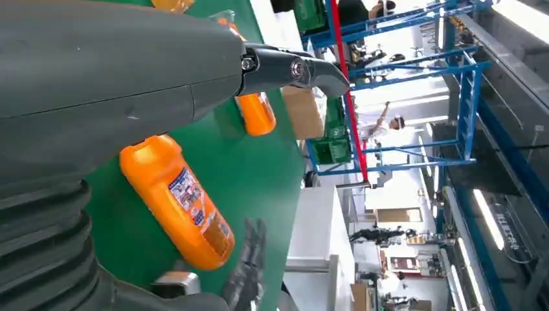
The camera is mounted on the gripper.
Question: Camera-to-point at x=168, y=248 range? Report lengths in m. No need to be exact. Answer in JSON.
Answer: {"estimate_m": 0.43}

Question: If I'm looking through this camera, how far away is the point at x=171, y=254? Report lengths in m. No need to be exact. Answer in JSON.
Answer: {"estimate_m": 0.43}

